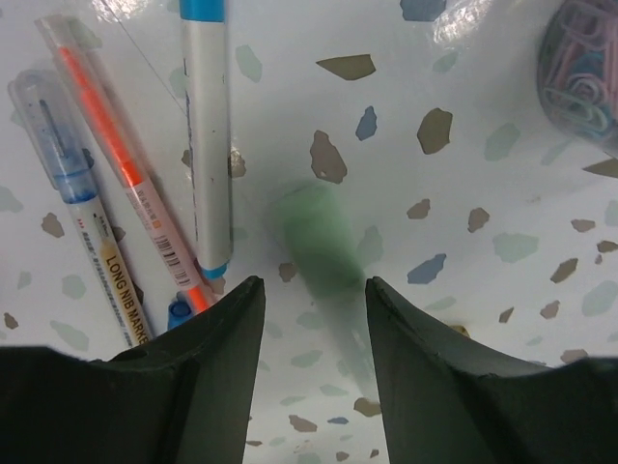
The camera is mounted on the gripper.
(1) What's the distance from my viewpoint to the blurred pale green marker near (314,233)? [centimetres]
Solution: 15.5cm
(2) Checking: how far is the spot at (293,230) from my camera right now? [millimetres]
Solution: 154mm
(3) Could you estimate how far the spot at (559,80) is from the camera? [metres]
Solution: 0.115m
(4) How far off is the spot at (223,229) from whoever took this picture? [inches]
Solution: 5.7in
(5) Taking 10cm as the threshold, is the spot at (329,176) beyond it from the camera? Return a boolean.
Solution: True
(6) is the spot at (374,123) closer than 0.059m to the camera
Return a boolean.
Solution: False
